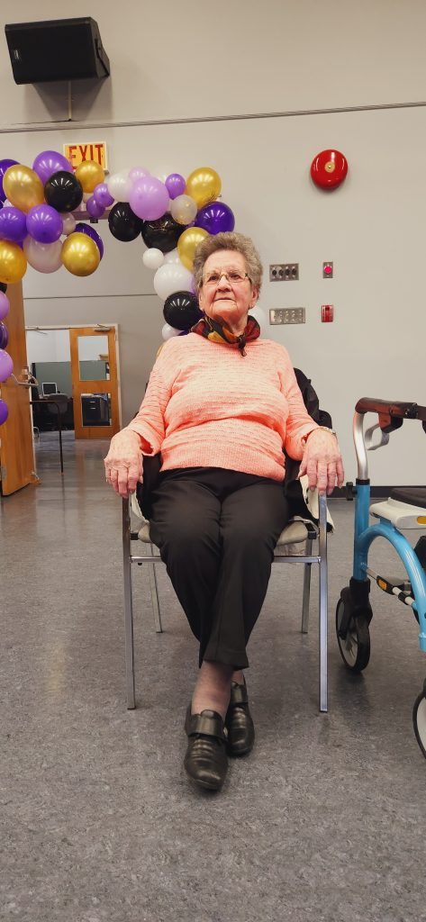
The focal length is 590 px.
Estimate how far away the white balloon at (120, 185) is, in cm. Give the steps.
Edge pixels: (118, 173), (118, 202)
Real span: about 16.2 cm
Span in the image = 202 - 173 = 29 px
Distance = focal length * real span / span in the image = 590 * 16.2 / 29 = 329.6 cm
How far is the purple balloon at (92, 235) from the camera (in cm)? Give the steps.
Edge pixels: (77, 223), (103, 253)
Real span: about 24.5 cm
Span in the image = sqrt((103 - 77)^2 + (253 - 223)^2) = 40 px
Distance = focal length * real span / span in the image = 590 * 24.5 / 40 = 361.4 cm
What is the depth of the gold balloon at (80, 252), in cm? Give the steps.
Edge pixels: (80, 232), (80, 277)
Real span: about 25.9 cm
Span in the image = 277 - 232 = 45 px
Distance = focal length * real span / span in the image = 590 * 25.9 / 45 = 339.6 cm
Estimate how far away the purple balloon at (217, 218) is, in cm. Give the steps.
Edge pixels: (195, 218), (234, 217)
Real span: about 21.9 cm
Span in the image = sqrt((234 - 195)^2 + (218 - 217)^2) = 39 px
Distance = focal length * real span / span in the image = 590 * 21.9 / 39 = 331.3 cm
